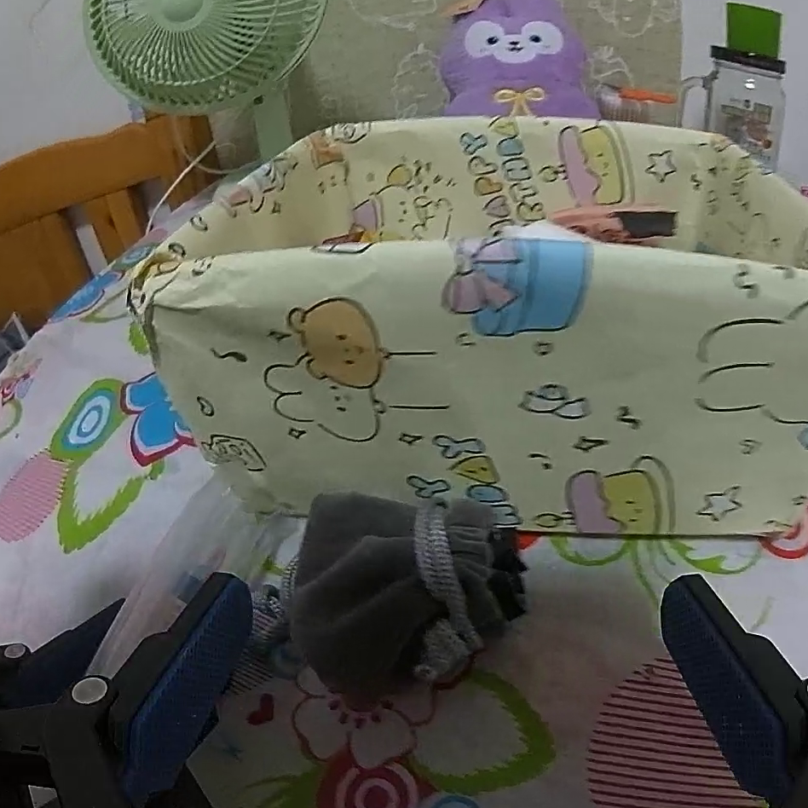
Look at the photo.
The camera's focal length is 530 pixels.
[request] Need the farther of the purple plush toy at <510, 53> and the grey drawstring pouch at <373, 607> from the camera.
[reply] The purple plush toy
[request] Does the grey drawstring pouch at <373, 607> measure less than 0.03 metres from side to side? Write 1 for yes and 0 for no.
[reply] 0
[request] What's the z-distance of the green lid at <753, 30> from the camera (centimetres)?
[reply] 29.1 centimetres
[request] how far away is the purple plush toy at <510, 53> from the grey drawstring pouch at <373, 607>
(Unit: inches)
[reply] 18.1 inches
